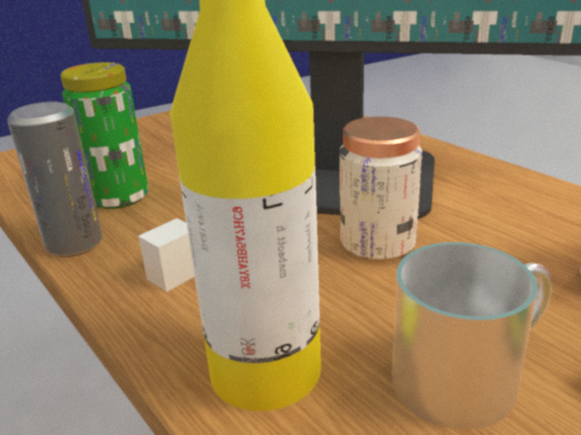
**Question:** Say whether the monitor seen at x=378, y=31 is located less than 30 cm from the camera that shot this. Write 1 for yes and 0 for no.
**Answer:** 0

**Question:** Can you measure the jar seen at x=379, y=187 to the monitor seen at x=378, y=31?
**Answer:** 18.9 cm

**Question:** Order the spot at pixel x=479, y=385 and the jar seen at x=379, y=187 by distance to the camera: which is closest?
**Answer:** the spot at pixel x=479, y=385

